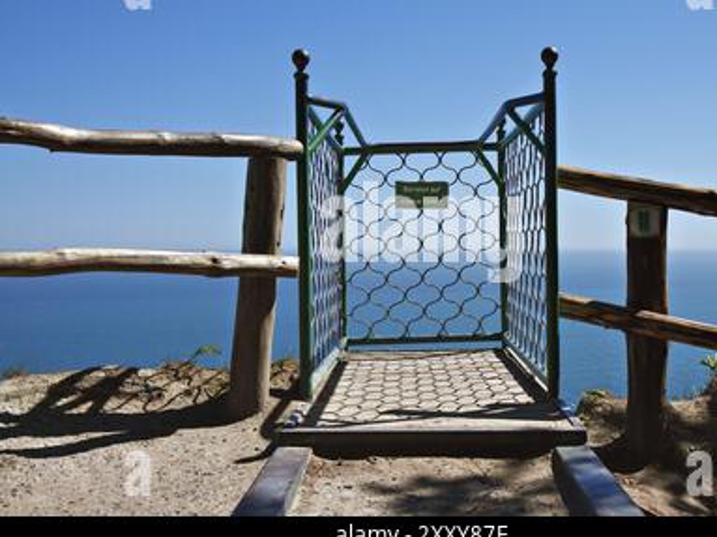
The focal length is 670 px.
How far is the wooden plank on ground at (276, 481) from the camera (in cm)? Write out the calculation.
Opposite edges: (231, 515), (311, 449)
Physical span ≈ 40.9 cm
Apparent span = √((311 - 231)² + (515 - 449)²) = 104 px
Distance from the camera = focal length × physical span / apparent span = 670 × 40.9 / 104 = 263.5 cm
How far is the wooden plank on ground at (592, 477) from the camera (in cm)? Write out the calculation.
Opposite edges: (554, 449), (645, 515)
Physical span ≈ 43.8 cm
Apparent span = √((645 - 554)² + (515 - 449)²) = 112 px
Distance from the camera = focal length × physical span / apparent span = 670 × 43.8 / 112 = 262.0 cm
